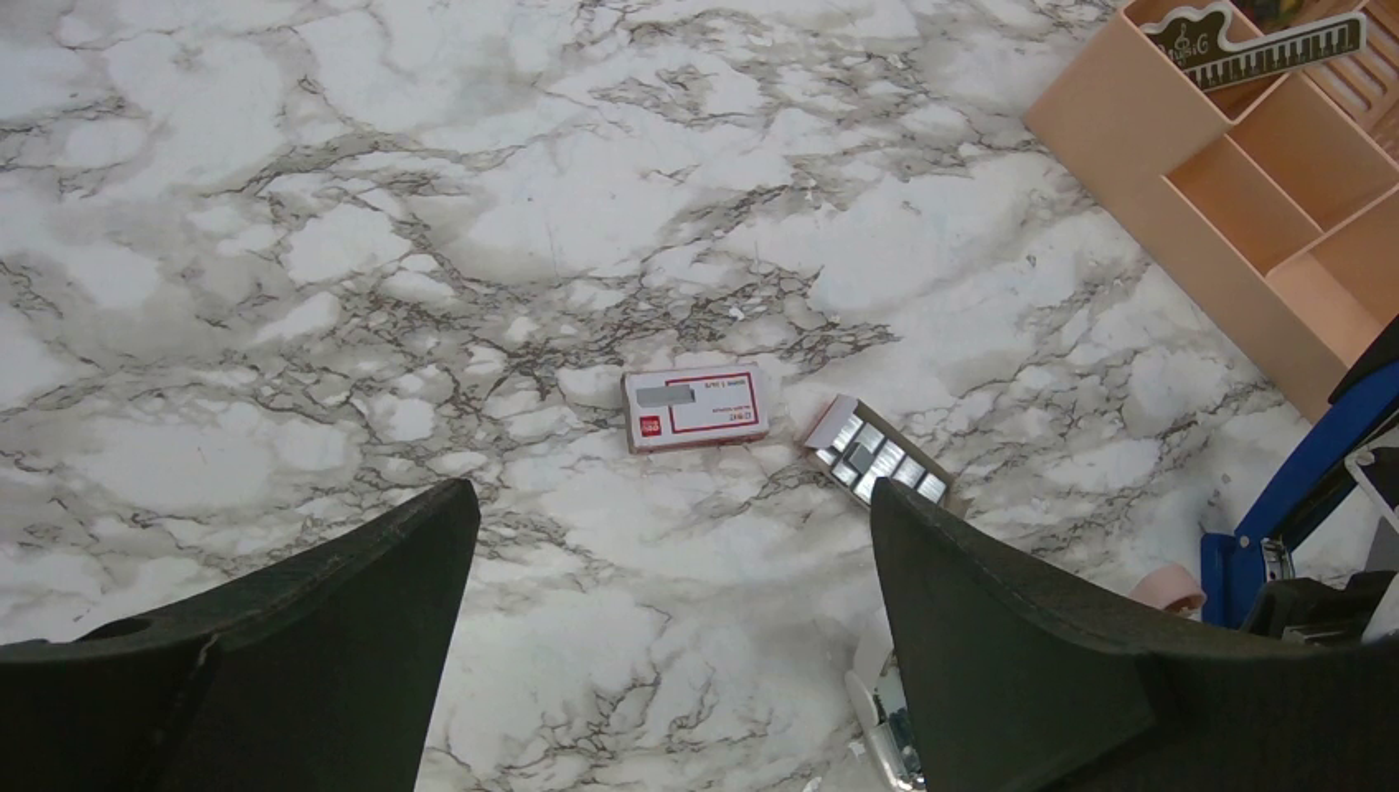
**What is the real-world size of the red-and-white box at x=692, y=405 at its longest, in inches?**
2.7 in

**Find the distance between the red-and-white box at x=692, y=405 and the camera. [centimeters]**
34.8 cm

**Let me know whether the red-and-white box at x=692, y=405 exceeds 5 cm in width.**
no

